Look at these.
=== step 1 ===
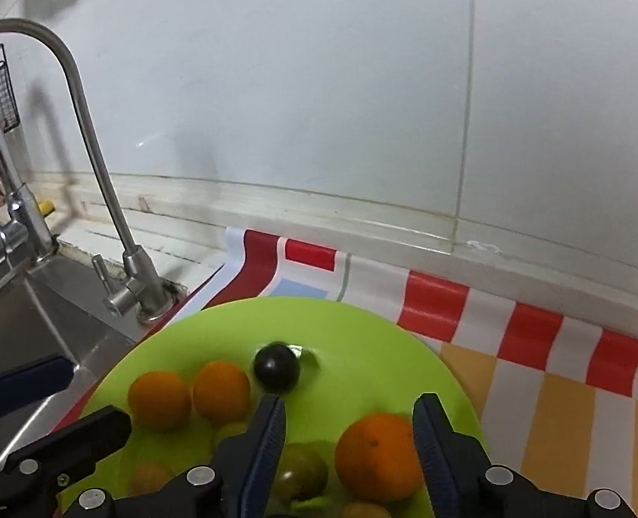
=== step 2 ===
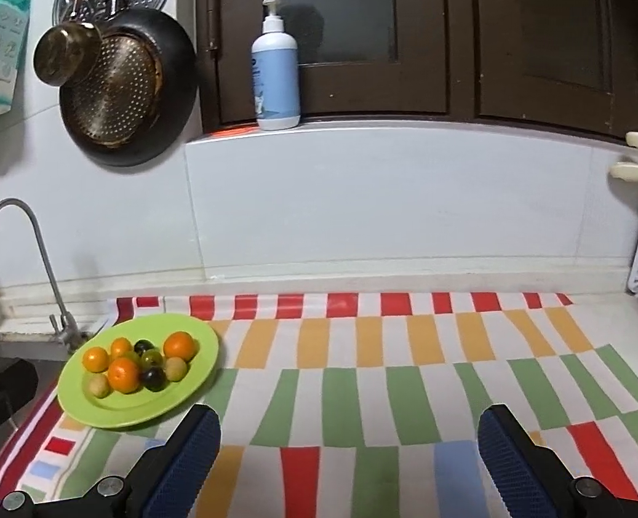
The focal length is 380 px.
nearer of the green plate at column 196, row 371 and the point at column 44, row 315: green plate at column 196, row 371
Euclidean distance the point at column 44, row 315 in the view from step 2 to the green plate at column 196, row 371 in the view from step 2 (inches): 16.5
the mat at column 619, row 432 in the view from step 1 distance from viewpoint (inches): 5.9
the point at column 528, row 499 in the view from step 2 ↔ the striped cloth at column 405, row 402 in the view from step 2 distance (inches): 11.9
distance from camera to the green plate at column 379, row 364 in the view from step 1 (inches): 7.8
